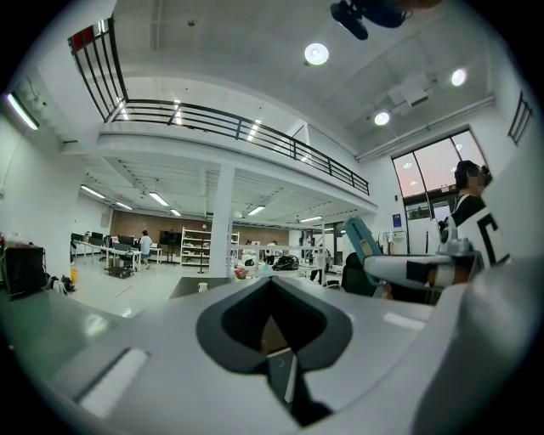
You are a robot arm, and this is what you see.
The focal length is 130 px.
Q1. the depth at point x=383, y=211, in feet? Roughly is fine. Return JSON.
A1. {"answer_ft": 13}

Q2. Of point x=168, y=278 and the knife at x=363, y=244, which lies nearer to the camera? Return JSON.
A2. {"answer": "knife at x=363, y=244"}

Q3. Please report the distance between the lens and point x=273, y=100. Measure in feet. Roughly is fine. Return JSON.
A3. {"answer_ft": 9}

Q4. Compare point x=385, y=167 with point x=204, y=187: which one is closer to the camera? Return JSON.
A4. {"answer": "point x=204, y=187"}

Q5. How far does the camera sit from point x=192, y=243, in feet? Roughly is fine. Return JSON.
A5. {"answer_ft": 19}

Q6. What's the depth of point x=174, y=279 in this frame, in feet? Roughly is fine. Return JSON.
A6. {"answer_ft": 11}

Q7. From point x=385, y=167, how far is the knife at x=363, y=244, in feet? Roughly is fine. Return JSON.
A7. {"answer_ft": 20}

